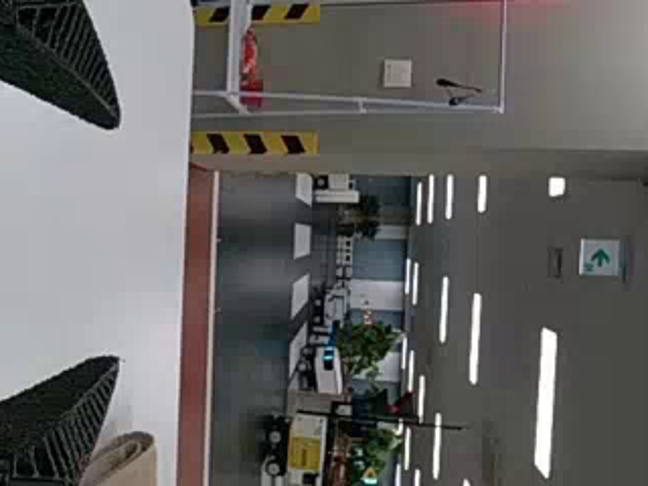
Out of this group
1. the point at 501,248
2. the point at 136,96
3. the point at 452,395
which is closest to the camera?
the point at 136,96

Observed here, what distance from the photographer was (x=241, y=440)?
4107mm

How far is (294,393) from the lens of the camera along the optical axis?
6519 mm

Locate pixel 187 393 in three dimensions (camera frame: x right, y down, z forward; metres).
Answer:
(-0.896, 0.988, 2.815)

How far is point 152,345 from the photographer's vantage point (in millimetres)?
488

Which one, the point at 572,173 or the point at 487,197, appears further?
the point at 487,197

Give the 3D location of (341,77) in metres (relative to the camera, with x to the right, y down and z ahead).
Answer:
(0.078, -0.774, 2.058)

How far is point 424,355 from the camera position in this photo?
953.0 centimetres

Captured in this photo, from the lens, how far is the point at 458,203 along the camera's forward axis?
7748mm

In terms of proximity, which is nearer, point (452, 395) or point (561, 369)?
point (561, 369)

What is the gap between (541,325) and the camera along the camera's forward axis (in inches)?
161.24

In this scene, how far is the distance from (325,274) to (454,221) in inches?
156.11

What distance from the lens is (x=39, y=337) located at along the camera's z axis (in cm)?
31.1

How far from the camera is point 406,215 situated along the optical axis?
1090.3 centimetres

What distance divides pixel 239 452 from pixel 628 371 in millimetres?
3173

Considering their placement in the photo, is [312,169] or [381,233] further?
[381,233]

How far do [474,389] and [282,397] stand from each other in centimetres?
268.9

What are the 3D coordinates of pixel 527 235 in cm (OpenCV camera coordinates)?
(206.0, -7.3, 457.9)

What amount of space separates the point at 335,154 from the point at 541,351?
9.591 feet

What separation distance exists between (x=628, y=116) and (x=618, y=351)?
1.654 meters

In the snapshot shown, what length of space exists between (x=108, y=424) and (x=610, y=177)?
9.362 feet

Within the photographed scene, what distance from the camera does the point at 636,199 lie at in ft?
9.094

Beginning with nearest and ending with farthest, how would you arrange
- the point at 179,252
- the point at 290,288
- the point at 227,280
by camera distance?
the point at 179,252, the point at 227,280, the point at 290,288
